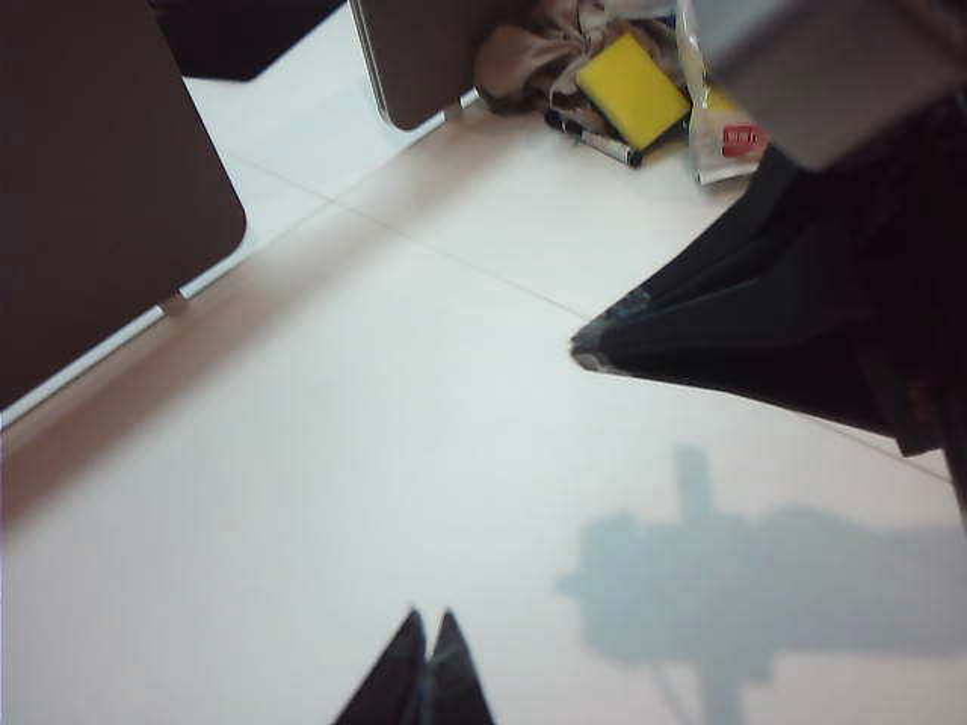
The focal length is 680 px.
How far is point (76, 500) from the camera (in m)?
0.53
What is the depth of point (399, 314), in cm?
62.1
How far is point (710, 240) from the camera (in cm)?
17.0
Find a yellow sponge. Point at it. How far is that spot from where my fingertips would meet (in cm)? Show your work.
Where the fingertips would meet: pixel (429, 639), depth: about 9.5 cm
Yellow sponge: pixel (623, 82), depth: about 71.5 cm
Forward = object depth - fingertip depth = 71.5 - 9.5 = 62.0 cm
Right of the fingertips: about 14.1 cm
Down from the fingertips: about -33.1 cm
Total distance = sqrt(forward^2 + right^2 + down^2) = sqrt(62.0^2 + 14.1^2 + (-33.1)^2) = 71.7 cm
